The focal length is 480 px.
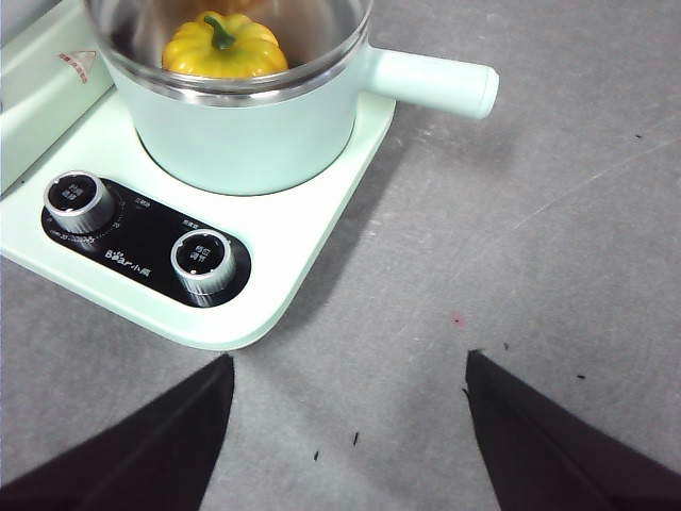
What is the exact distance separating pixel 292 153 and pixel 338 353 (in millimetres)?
136

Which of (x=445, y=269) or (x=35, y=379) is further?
(x=445, y=269)

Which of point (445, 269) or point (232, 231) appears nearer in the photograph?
point (232, 231)

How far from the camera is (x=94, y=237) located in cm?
28.7

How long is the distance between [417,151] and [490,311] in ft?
0.50

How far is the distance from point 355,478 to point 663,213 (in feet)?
1.08

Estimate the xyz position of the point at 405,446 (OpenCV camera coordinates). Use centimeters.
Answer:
(3.6, 12.0, 30.1)

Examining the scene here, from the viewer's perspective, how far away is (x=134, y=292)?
276 millimetres

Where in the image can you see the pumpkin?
[225,48]

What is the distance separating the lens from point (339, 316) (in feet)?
1.11

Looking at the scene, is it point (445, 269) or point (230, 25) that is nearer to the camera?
point (230, 25)

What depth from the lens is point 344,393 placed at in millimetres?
313

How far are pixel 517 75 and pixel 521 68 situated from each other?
0.035 feet

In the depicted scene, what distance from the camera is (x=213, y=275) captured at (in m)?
0.27

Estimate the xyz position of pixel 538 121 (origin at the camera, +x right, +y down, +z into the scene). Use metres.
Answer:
(0.174, -0.121, 0.441)

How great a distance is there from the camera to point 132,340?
317mm

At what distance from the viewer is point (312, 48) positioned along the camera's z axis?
0.33 meters

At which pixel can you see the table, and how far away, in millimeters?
(553, 213), 394 millimeters

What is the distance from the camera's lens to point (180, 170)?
30.3 centimetres
